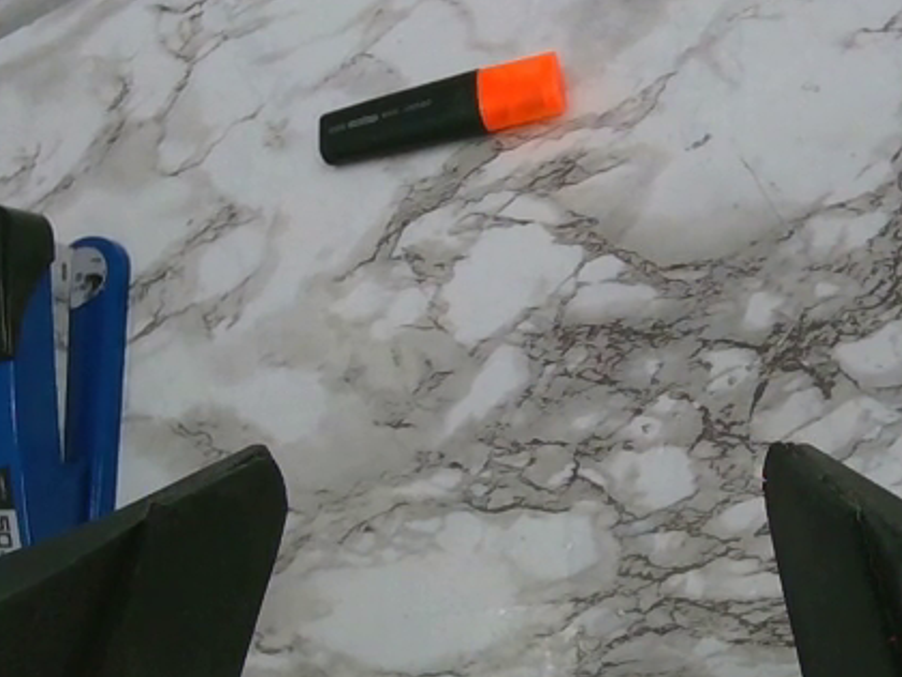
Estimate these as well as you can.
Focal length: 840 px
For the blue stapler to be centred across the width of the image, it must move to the right.
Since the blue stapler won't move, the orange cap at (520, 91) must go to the left in the image to meet it.
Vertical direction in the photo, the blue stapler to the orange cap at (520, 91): up.
